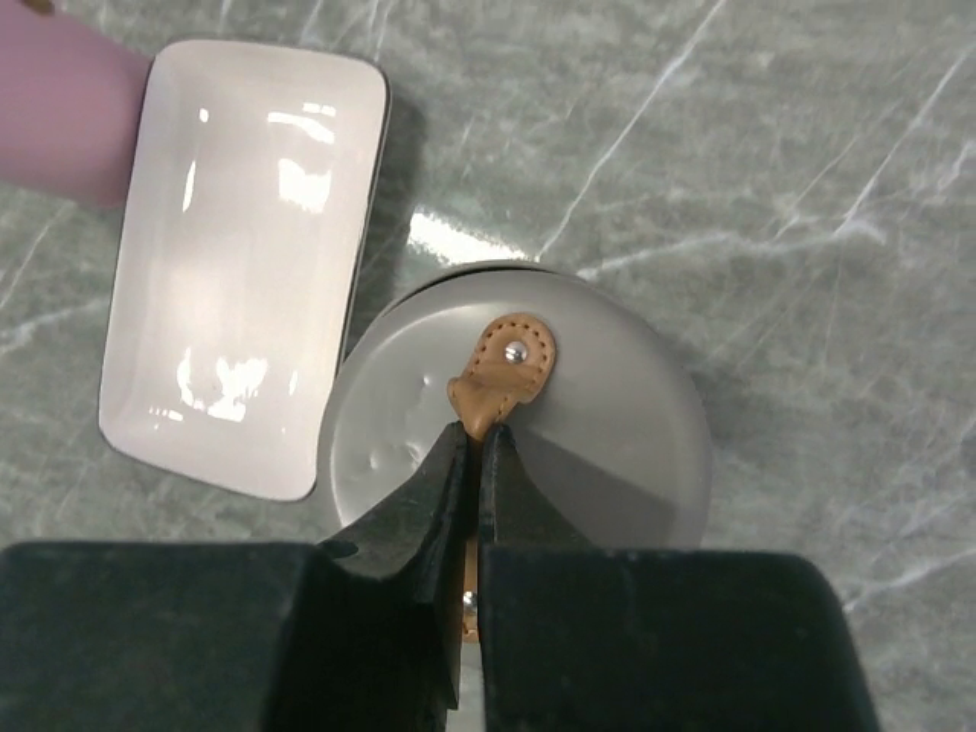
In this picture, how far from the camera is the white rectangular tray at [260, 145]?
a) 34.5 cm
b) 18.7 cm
a)
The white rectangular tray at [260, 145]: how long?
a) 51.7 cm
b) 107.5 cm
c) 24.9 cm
c)
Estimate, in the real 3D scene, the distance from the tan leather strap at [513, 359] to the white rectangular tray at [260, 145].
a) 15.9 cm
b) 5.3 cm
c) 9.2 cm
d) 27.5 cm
d)
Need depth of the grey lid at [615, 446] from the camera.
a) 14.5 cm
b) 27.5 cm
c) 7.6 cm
a)
